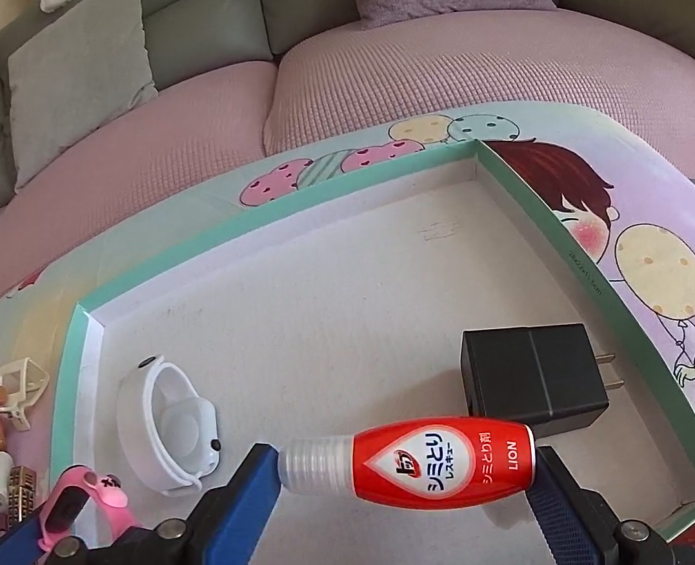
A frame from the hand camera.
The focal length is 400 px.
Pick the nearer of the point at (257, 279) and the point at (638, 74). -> the point at (257, 279)
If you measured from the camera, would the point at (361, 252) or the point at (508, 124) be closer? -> the point at (361, 252)
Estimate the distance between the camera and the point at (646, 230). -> 18.5 cm
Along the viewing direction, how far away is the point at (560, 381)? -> 12.4 cm
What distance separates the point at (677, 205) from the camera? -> 19.5 cm
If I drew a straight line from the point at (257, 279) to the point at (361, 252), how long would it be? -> 6.4 cm
